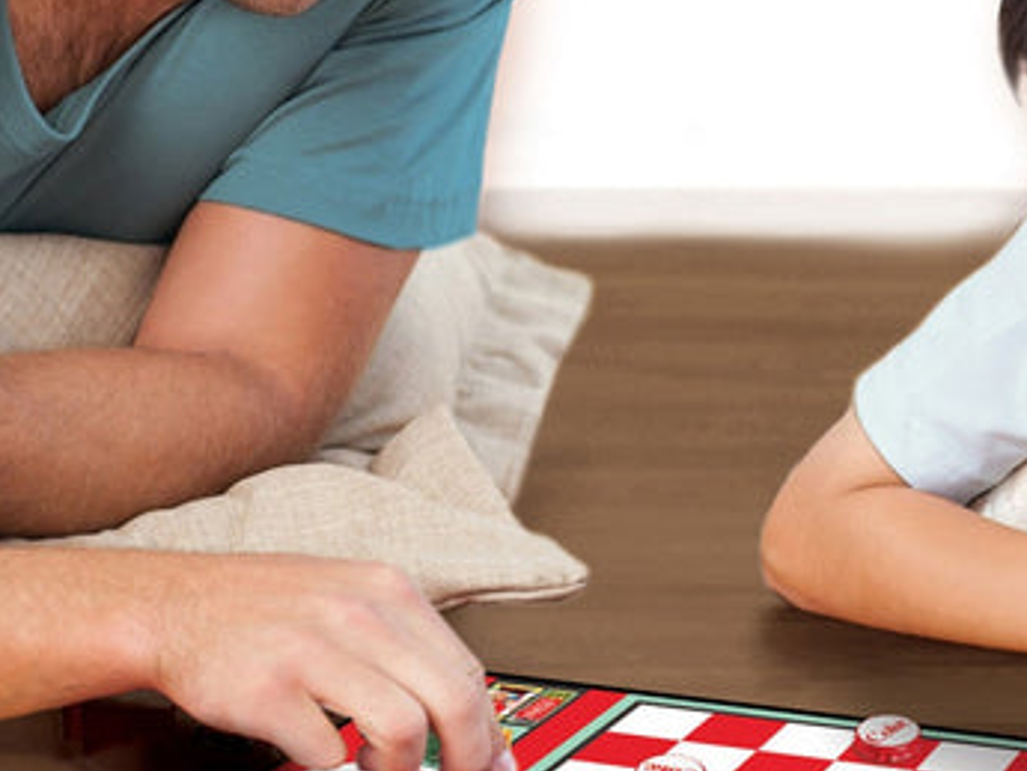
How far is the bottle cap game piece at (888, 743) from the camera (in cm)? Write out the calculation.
Edge pixels: (854, 740), (922, 740)
True span ≈ 4.1 cm
Apparent span = 922 - 854 = 68 px
Focal length ≈ 2600 px
Depth = focal length · true span / apparent span = 2600 · 4.1 / 68 = 156.8 cm
